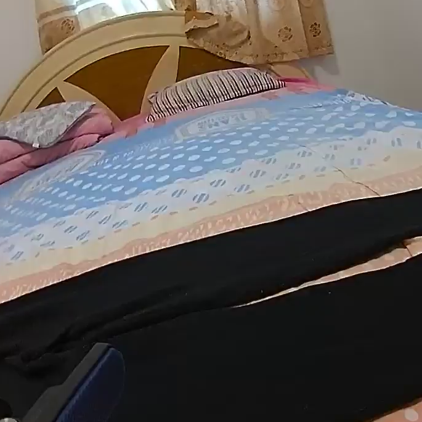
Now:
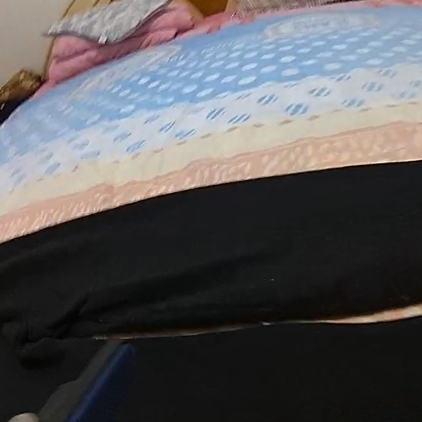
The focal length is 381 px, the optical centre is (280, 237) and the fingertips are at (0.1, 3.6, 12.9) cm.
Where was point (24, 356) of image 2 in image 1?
[29, 369]
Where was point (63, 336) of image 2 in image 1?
[59, 350]
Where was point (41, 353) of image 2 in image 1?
[45, 363]
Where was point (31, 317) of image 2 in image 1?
[30, 345]
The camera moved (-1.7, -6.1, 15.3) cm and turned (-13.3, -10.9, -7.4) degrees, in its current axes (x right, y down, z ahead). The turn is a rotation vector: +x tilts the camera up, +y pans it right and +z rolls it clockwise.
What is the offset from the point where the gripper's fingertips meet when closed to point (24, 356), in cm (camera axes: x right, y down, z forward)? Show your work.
In image 1: (29, 369)
Lens distortion: large, but it mostly cancels out here
With the camera's turn undone = (29, 369) rotated by (13.3, 10.9, 7.4) degrees = (123, 244)
Disparity in y = 244 - 356 = -112 px
Pixels from centre = 244 - 237 = 7 px
Depth = (focal length * move down - pixels from centre * move ahead) / disparity = (381 * (-6.1) - 7 * 15.3) / (-112) = (-2324.1 - 107.1) / (-112) = -2431.2 / (-112) = 21.7 cm
Right of the camera: about -18.3 cm
Down from the camera: about 8.5 cm
From the fingertips = (right, down, depth) - fingertips = (-18.3, 8.5, 21.7) - (0.1, 3.6, 12.9) = (-18.4, 4.9, 8.8) cm
Between the fingers? no
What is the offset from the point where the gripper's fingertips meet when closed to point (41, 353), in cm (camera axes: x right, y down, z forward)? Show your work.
In image 1: (45, 363)
Lens distortion: large, but it mostly cancels out here
With the camera's turn undone = (45, 363) rotated by (13.3, 10.9, 7.4) degrees = (135, 241)
Disparity in y = 241 - 353 = -112 px
Pixels from centre = 241 - 237 = 4 px
Depth = (focal length * move down - pixels from centre * move ahead) / disparity = (381 * (-6.1) - 4 * 15.3) / (-112) = (-2324.1 - 61.2) / (-112) = -2385.3 / (-112) = 21.3 cm
Right of the camera: about -16.3 cm
Down from the camera: about 7.8 cm
From the fingertips = (right, down, depth) - fingertips = (-16.3, 7.8, 21.3) - (0.1, 3.6, 12.9) = (-16.4, 4.2, 8.4) cm
Between the fingers? no
